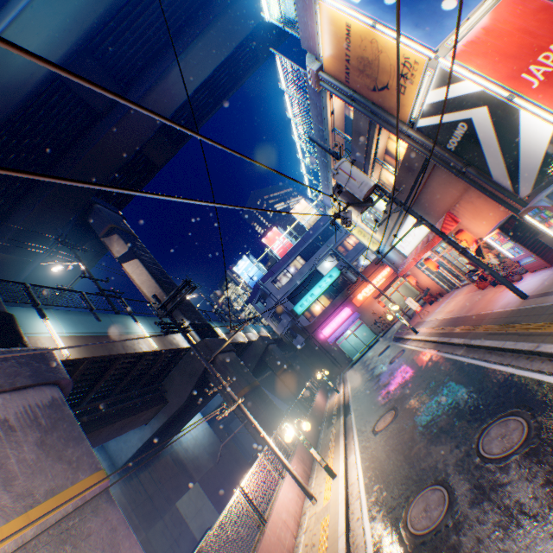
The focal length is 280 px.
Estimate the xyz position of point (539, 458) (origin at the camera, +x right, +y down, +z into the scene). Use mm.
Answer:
(4230, 2924, 4445)

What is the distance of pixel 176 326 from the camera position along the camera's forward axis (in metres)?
11.7

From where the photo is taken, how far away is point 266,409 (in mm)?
17766

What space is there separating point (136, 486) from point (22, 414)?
15.4 metres

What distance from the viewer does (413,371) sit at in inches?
506

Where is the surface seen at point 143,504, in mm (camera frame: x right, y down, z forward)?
(-8365, 14359, 17438)

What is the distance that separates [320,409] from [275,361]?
10.5 m

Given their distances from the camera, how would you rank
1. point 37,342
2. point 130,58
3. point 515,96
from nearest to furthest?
point 515,96
point 37,342
point 130,58

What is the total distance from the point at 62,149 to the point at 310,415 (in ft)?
83.4

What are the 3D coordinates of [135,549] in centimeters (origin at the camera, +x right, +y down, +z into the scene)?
(-329, 637, 644)

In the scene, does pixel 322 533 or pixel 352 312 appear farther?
pixel 352 312

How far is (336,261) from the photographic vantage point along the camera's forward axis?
36781 millimetres

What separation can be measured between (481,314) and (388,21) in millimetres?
10786

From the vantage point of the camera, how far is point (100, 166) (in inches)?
831

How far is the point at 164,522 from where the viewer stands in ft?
57.6

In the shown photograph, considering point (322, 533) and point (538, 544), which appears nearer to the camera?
point (538, 544)

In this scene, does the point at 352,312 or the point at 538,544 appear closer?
the point at 538,544

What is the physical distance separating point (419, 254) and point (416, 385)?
811cm

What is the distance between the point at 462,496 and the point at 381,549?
204cm

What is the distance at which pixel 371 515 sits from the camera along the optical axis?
22.0 feet

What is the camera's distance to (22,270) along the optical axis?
2253 cm

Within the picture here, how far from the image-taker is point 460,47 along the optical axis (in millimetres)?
7695

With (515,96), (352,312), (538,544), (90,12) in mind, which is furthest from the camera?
(352,312)
